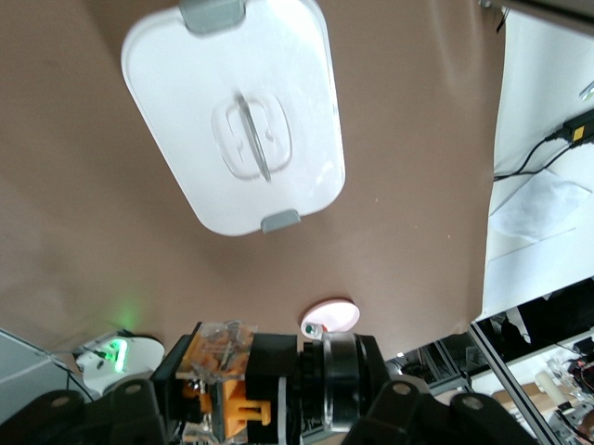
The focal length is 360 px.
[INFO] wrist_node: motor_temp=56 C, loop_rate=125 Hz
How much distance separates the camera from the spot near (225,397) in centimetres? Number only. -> 11.7
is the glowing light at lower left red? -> no, it's green
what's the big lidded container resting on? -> a brown tabletop
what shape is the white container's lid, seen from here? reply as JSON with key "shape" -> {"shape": "rounded rectangle"}
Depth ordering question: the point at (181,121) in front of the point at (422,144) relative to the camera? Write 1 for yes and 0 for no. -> 1
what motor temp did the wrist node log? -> The wrist node logged a motor temp of 56 C.
